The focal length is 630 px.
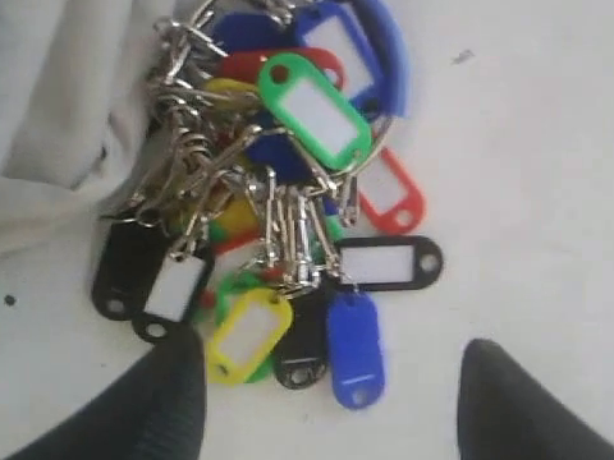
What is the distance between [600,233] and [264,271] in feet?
0.427

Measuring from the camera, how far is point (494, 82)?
233mm

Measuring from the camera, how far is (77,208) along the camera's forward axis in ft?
0.741

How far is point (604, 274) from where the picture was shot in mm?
243

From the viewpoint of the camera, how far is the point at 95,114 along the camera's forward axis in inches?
8.64

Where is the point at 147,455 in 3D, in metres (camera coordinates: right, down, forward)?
(-0.021, 0.030, 0.088)

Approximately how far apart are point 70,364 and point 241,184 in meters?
0.107

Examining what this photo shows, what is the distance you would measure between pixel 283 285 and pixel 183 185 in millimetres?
52

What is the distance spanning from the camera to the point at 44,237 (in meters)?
0.236

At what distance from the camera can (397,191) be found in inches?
9.51

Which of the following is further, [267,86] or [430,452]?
[430,452]

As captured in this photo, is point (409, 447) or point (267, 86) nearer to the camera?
point (267, 86)

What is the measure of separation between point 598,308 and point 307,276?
11.5 cm

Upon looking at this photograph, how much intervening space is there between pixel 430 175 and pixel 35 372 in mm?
177

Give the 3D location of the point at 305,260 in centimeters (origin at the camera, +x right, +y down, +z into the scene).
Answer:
(-0.1, 1.1, 23.3)

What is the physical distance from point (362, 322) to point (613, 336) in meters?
0.100

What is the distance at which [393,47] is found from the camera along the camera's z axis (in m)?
0.226

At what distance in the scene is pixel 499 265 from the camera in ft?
0.803

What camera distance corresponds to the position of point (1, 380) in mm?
266

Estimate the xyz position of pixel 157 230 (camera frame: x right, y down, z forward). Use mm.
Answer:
(-56, 0, 240)
